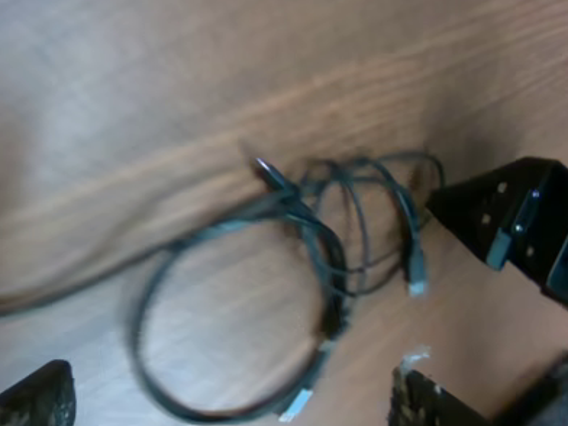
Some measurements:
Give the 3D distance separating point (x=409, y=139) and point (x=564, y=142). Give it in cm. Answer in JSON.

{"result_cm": 18.9}

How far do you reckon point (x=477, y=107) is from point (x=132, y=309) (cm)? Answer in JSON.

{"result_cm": 29.6}

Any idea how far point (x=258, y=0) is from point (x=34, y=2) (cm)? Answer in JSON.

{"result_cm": 12.0}

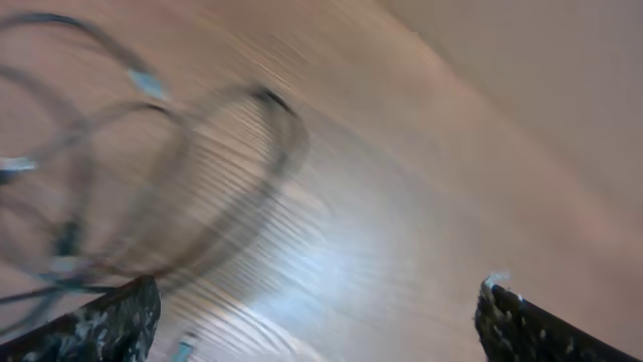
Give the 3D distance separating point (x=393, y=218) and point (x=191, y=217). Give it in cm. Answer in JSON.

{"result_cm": 20.6}

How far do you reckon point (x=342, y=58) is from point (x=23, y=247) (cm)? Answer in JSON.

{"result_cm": 34.6}

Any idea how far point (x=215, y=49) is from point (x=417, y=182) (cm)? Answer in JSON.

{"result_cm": 26.1}

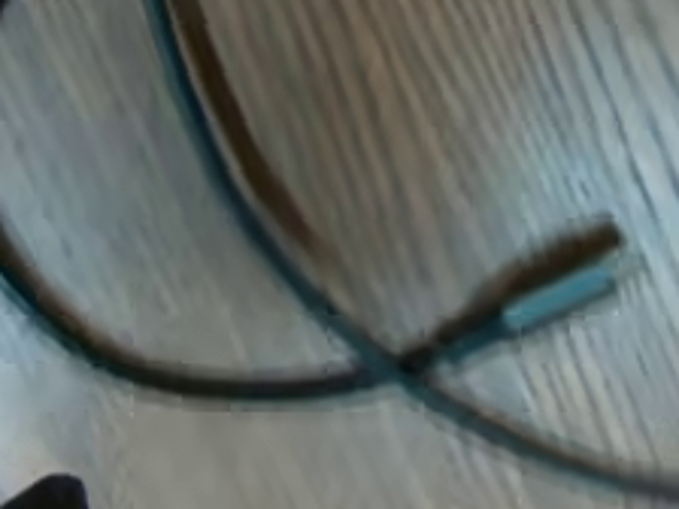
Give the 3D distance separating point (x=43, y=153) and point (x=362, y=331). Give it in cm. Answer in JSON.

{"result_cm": 6.9}

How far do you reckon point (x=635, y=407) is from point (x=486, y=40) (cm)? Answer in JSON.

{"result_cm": 8.1}

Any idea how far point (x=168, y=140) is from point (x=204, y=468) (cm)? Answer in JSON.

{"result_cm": 6.7}

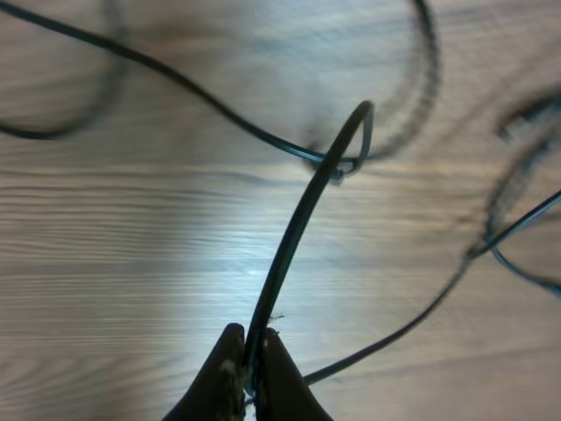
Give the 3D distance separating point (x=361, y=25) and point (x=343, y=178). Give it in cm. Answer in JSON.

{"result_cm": 9.2}

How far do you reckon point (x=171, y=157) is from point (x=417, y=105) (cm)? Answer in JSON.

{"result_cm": 15.7}

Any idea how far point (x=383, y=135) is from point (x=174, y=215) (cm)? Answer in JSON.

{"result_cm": 14.7}

